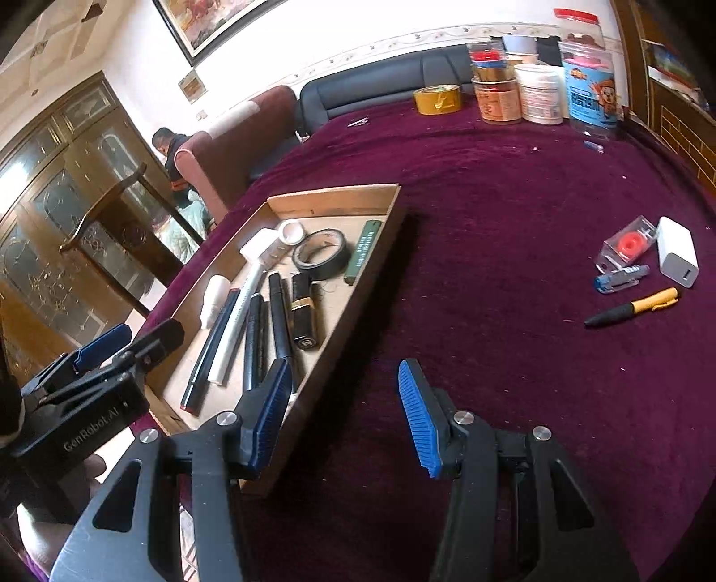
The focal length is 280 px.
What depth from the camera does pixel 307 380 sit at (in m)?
0.16

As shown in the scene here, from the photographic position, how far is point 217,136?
1143 millimetres

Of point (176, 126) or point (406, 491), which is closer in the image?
point (406, 491)

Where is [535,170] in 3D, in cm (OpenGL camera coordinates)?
(23.4, 15.0, -25.2)

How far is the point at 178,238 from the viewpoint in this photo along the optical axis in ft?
5.03

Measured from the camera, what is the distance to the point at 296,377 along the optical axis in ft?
0.64

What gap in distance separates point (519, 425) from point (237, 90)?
7.994ft

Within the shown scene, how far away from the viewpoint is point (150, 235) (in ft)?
2.52

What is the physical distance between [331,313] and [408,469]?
14.0cm

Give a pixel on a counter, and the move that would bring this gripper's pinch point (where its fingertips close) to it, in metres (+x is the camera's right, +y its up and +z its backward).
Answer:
[492, 251], offset (0.127, 0.073, -0.082)

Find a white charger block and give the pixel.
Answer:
[678,258]

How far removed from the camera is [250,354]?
0.712 feet

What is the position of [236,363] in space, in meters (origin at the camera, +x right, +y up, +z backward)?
(-0.099, -0.064, -0.236)

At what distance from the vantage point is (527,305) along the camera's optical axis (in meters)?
0.17

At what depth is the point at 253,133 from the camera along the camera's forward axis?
1.33 m

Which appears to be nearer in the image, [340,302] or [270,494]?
[270,494]

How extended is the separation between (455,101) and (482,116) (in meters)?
0.10

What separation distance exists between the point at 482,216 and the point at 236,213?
0.41m

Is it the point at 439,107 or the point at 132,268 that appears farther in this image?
the point at 132,268
